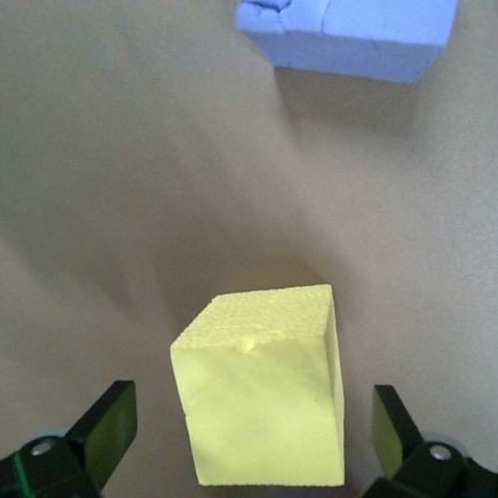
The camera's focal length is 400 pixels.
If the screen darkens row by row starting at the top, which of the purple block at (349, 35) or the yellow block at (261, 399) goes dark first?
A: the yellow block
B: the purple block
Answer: B
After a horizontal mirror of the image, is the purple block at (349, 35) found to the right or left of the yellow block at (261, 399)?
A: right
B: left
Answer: B
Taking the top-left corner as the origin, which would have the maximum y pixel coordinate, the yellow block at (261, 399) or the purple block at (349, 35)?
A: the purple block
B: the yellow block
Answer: B
